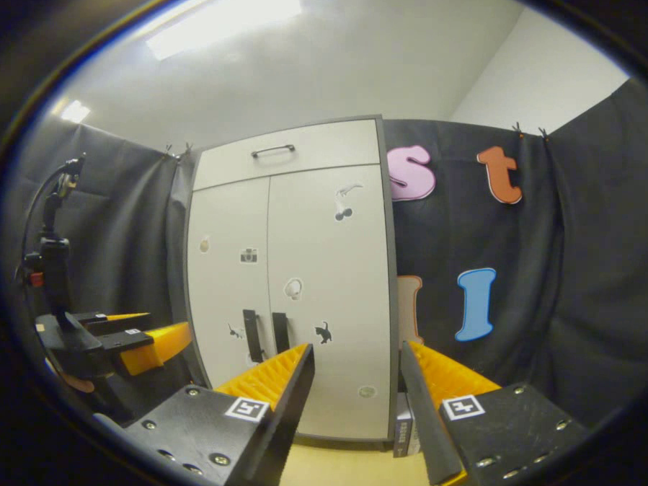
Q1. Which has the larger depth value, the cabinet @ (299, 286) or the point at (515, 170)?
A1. The point at (515, 170)

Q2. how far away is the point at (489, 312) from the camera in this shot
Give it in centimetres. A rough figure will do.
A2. 60 cm

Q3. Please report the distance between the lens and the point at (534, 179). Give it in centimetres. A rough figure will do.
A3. 59 cm

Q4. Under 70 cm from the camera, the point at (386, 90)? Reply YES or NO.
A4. NO

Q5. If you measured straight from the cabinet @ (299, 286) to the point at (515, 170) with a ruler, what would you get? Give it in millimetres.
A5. 892 mm

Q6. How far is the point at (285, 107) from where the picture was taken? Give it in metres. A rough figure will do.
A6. 1.42 m

